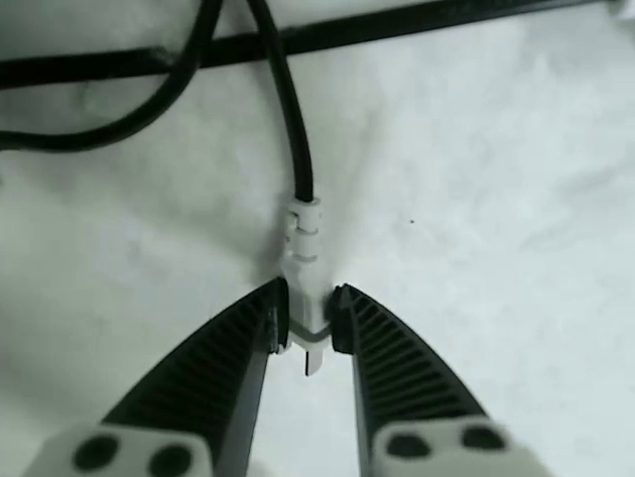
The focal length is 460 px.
Prompt: The spot at (596, 221) — depth? Tell me briefly.
Response: About 111 mm from the camera.

Prompt: How far off is the spot at (541, 107) from whoever took this picture? Tell me briefly.
Response: Maybe 95 mm.

Prompt: Which is further off, the spot at (180, 118) or the spot at (522, 319)? Tell me briefly.
Response: The spot at (522, 319), by depth.

Prompt: Let me know the depth of the spot at (141, 241). Tell me briefly.
Response: 125 mm from the camera.

Prompt: So how far away from us is the spot at (337, 134) in this picture? Tell me briefly.
Response: Close to 102 mm.

Prompt: What's the distance between the spot at (522, 319) and the spot at (541, 107)? Answer in a sentence.
Response: It's about 64 mm.

Prompt: Camera distance of the spot at (176, 396)? Tell me briefly.
Response: Roughly 87 mm from the viewpoint.

